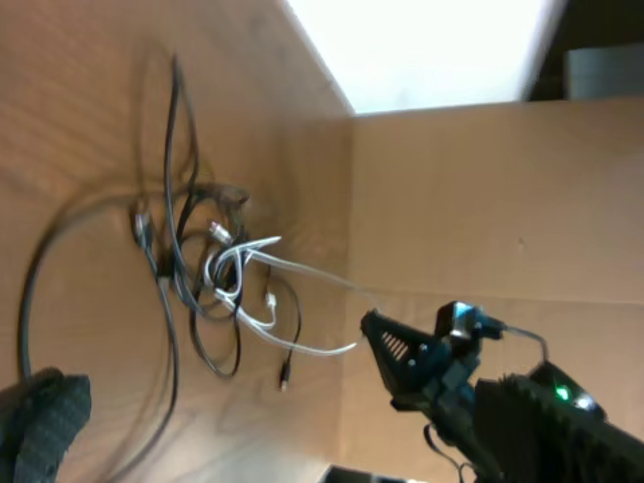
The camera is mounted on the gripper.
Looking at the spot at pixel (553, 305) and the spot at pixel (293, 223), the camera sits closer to the spot at pixel (293, 223).
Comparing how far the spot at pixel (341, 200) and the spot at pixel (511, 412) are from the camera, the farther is the spot at pixel (341, 200).
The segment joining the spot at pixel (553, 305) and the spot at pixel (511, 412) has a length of 36.7 in.
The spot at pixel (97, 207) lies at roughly 11.7 in from the camera.
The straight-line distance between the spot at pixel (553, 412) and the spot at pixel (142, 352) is 13.2 in.
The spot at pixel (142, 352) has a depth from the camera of 13.8 in.
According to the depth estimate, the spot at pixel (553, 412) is 3.2 in from the camera.
